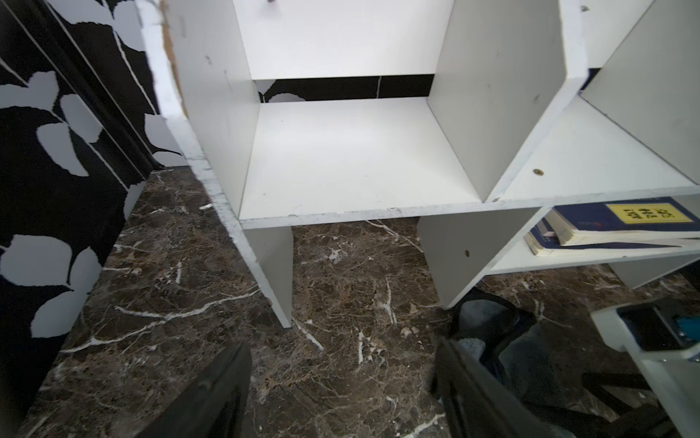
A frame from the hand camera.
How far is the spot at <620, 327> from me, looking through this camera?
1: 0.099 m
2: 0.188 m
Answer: 2
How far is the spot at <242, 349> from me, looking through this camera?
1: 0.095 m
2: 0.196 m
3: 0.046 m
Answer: 1
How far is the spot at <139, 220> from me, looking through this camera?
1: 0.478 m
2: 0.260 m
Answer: 1
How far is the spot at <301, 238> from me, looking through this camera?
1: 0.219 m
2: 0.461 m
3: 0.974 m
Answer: 2
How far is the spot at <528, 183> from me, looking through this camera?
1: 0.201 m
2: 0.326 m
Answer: 1
